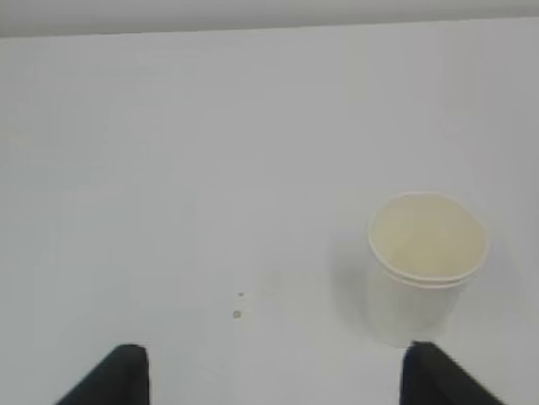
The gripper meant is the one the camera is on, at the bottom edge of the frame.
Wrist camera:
Query: the cup less than 200mm from the end effector fingertips
Write 1 for yes and 0 for no.
Result: 0
